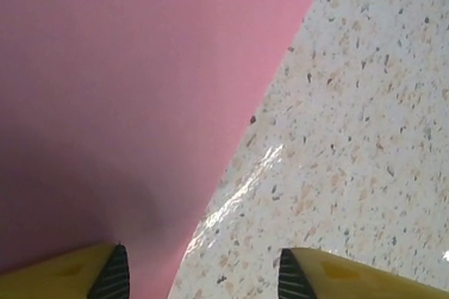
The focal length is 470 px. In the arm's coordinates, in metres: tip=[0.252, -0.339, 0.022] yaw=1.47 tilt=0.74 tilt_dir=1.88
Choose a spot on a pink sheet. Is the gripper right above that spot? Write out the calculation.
Pink sheet: pixel (62, 1)
Where the gripper would land: (168, 246)
Offset right in the picture ≈ -0.020 m
Offset up in the picture ≈ 0.053 m
Picture right, in the arm's axes = (cos(yaw), sin(yaw)) = (cos(1.47), sin(1.47)) = (0.101, 0.995)
Picture up, in the arm's axes = (-sin(yaw), cos(yaw)) = (-0.995, 0.101)
Move = offset right × picture right + offset up × picture up = -0.020 × (0.101, 0.995) + 0.053 × (-0.995, 0.101) = (-0.055, -0.015) m
Target = tip + move = (0.252, -0.339) + (-0.055, -0.015) = (0.197, -0.354) m
Distance to move = √((-0.055)² + (-0.015)²) = 0.057 m
Lined up (within 0.02 m)? 0.057 ≥ 0.02, so no
